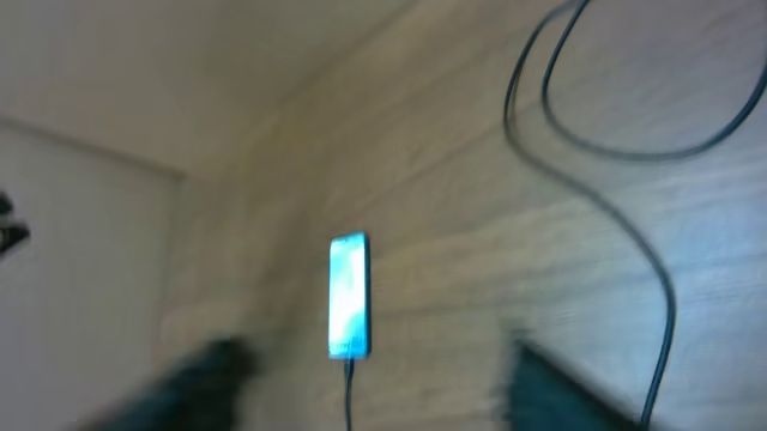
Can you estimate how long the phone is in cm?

16.5 cm

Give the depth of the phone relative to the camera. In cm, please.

52.2 cm

